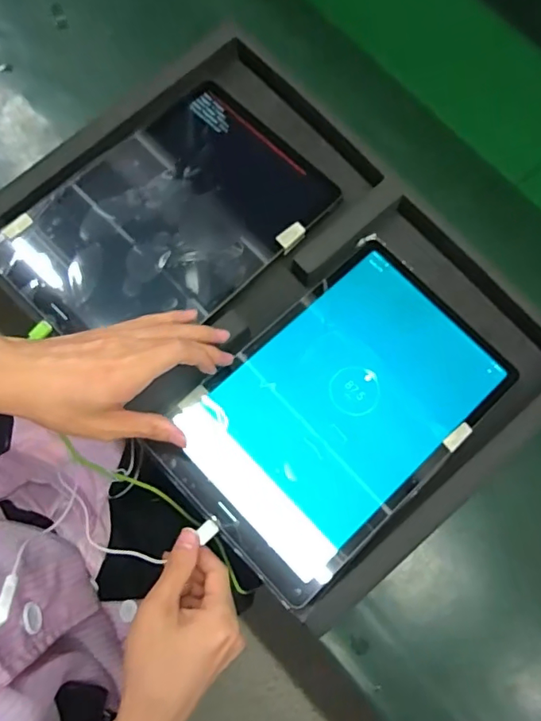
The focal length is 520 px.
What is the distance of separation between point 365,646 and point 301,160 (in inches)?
15.82

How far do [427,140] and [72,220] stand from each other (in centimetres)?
31.9

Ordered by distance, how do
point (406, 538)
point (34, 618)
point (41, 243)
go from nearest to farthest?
point (34, 618) → point (406, 538) → point (41, 243)

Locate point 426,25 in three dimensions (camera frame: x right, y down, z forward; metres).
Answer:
(0.140, -0.299, 0.499)

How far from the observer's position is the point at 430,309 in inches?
17.12

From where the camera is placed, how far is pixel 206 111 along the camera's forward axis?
47.6cm

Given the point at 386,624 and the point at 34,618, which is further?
the point at 386,624

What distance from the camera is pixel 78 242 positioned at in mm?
423

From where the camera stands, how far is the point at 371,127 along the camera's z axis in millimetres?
492

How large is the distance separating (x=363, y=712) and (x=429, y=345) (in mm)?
875

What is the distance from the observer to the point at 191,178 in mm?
459

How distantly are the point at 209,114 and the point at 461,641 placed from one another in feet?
1.580

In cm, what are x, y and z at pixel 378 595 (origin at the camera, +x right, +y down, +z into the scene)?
(8.3, 18.1, 38.9)

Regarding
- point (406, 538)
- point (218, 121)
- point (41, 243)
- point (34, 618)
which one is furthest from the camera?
point (218, 121)

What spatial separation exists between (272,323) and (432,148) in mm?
226

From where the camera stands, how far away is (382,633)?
0.383m

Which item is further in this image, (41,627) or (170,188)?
(170,188)

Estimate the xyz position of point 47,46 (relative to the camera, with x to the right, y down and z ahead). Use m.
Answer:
(-0.213, -0.297, 0.519)

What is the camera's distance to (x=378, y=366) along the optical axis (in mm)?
417

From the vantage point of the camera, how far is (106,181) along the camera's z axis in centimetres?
44.3

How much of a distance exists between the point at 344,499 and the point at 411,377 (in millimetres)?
112

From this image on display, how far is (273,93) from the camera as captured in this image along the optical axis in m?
0.484
